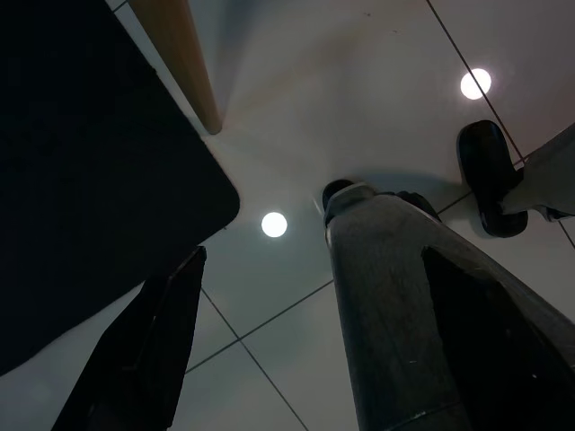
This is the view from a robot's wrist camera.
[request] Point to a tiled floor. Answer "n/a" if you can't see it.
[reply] (287, 116)
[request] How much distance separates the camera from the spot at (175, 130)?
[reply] 56.0 cm.
